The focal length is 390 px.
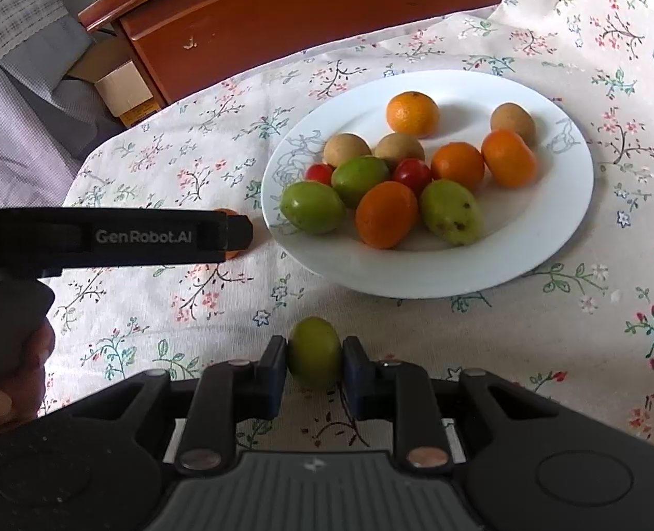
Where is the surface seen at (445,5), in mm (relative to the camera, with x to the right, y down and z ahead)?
(127, -270, 324)

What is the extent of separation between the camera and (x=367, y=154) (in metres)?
0.221

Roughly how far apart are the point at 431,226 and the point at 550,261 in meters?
0.064

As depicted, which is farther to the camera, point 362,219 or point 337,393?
point 362,219

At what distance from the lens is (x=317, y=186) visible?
19.5 centimetres

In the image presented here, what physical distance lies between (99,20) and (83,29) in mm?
352

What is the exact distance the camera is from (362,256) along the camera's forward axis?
0.627ft

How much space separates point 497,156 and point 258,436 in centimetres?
18.0

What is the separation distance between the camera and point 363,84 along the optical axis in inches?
11.20

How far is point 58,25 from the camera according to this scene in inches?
17.39

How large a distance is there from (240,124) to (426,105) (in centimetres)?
17.8

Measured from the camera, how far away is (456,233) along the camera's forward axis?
6.73 inches

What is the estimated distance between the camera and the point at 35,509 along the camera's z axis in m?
0.035

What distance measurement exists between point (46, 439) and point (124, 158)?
15.70 inches

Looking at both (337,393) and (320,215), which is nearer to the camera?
(337,393)

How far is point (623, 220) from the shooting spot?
16.3cm

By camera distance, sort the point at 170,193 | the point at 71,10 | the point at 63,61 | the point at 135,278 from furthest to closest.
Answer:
the point at 71,10, the point at 63,61, the point at 170,193, the point at 135,278

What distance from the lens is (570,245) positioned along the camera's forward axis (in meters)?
0.168

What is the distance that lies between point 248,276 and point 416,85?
0.632 ft

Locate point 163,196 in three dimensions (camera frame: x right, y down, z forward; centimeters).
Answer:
(-13.9, -5.8, 30.4)

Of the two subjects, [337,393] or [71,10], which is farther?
[71,10]

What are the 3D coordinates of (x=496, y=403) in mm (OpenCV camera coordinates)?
(36, 29, 73)

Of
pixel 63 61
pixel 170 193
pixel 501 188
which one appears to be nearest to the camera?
pixel 501 188
